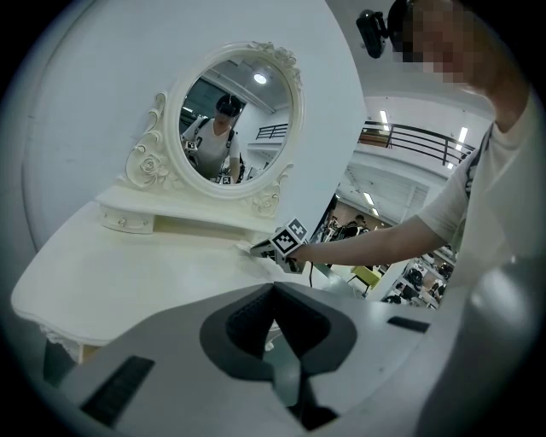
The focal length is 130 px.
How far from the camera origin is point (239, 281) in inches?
13.46

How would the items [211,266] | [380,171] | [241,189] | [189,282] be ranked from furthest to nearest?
1. [380,171]
2. [241,189]
3. [211,266]
4. [189,282]

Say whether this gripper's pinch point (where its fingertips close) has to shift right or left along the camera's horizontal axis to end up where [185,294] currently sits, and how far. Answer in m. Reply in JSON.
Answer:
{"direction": "left", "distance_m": 0.192}

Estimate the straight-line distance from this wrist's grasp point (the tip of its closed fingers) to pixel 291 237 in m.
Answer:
0.223

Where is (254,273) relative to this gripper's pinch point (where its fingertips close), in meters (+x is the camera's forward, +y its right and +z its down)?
(0.292, -0.060, 0.123)

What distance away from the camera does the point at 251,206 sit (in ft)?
2.023

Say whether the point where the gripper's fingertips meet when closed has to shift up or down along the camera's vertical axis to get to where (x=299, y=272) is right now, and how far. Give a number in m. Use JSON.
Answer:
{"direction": "down", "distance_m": 0.112}

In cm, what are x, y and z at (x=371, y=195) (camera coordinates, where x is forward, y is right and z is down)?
(379.1, 351.0, -82.9)

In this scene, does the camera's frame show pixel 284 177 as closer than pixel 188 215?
No

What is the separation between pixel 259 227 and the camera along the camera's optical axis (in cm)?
55.9

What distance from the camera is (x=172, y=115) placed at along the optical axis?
0.278 meters

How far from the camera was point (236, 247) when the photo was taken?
492 millimetres

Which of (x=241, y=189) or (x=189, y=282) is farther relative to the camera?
(x=241, y=189)

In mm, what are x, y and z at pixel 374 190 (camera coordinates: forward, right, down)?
(3495, 3404, -946)

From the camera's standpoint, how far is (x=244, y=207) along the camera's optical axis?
0.596m

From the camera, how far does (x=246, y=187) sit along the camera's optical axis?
22.00 inches

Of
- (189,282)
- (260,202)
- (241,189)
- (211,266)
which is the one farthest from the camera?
(260,202)

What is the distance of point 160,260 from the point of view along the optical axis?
26.7cm

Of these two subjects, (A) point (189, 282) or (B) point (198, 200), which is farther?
(B) point (198, 200)

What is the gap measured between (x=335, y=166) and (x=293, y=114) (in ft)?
1.772

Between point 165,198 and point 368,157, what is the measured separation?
327.4 centimetres

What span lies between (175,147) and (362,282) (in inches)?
154.21

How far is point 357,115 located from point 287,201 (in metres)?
0.969

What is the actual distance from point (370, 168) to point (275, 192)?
282.8cm

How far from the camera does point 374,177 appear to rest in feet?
9.579

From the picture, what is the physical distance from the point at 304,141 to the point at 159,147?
64.6 centimetres

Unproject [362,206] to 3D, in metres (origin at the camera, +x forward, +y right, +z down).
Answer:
(4.480, 3.624, -0.538)
